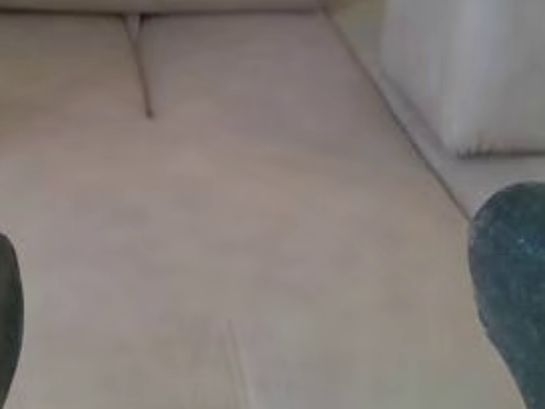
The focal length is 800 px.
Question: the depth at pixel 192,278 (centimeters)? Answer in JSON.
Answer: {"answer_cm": 68.5}

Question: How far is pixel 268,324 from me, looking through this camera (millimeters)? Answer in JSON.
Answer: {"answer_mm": 656}

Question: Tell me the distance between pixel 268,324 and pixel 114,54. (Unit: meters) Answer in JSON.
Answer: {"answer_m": 0.477}

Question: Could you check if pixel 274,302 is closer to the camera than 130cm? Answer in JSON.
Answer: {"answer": true}

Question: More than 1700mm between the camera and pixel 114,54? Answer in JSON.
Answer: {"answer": false}

